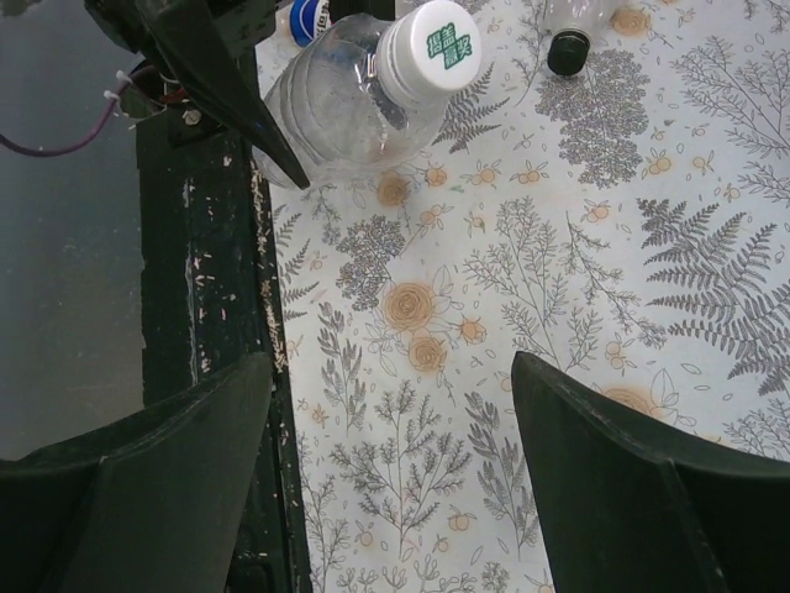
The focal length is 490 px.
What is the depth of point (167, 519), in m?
0.08
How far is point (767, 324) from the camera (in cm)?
31.5
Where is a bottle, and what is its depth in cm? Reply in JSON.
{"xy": [358, 104], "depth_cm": 19.2}
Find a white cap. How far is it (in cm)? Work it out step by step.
Position in the image: (428, 54)
Opposite edges: (383, 82), (476, 26)
Span in pixels = √((476 − 383)² + (82 − 26)²) = 109 px
True span ≈ 3.6 cm
Distance from the camera = focal length × true span ÷ span in pixels = 490 × 3.6 ÷ 109 = 16.2 cm
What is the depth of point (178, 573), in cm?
8.7
